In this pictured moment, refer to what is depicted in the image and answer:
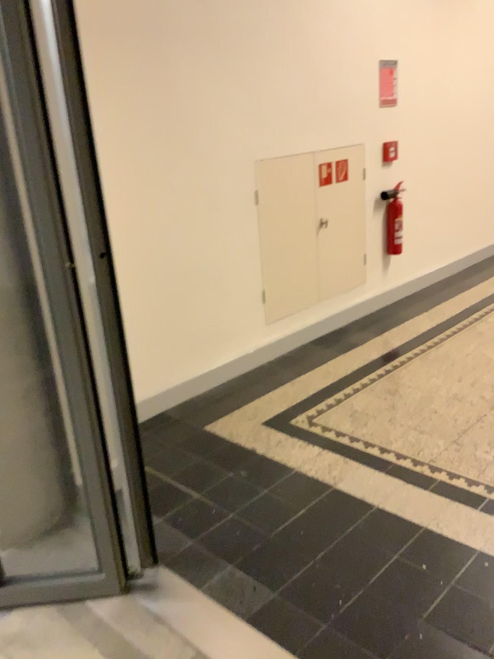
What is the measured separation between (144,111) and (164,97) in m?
0.14

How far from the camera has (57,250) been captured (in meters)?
1.65

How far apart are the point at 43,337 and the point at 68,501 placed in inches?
28.2

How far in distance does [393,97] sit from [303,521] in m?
3.26

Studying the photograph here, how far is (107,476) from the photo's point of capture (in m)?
1.94

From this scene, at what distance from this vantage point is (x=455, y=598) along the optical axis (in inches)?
73.9

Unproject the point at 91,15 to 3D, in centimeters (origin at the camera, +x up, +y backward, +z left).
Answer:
(134, -258, 67)

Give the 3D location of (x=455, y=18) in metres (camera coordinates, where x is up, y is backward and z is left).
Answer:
(2.41, -4.70, -1.61)

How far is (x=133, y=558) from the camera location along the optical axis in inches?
81.2

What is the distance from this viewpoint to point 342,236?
167 inches

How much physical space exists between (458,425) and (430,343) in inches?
44.1

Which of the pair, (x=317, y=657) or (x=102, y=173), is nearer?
(x=317, y=657)

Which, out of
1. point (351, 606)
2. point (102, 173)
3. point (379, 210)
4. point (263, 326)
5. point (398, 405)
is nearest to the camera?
point (351, 606)

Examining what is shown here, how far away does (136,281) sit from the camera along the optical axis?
9.86 feet

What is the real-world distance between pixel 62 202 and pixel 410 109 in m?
3.62

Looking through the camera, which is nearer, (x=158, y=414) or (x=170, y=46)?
(x=170, y=46)

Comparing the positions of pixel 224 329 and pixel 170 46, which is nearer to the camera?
pixel 170 46

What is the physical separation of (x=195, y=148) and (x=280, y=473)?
1705 mm

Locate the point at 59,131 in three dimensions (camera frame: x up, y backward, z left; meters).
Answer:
(0.54, -1.64, 0.51)

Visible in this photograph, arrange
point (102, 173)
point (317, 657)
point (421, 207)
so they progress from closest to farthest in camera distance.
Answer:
point (317, 657) < point (102, 173) < point (421, 207)

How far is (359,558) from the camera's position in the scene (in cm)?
207

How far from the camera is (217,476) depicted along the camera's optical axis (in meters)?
2.62

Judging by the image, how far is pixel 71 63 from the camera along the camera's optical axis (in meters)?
2.14
